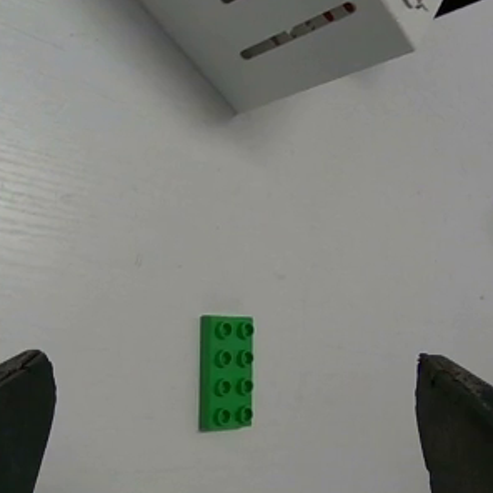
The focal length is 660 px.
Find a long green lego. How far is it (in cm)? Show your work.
Pixel: (225, 372)
Opposite edges: (226, 315), (226, 430)
Span in the image = 430 - 315 = 115 px
True span ≈ 6.4 cm
Distance from the camera = focal length * true span / span in the image = 660 * 6.4 / 115 = 36.7 cm
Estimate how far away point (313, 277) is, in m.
0.435
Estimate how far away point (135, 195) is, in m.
0.346
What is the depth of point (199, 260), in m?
0.372
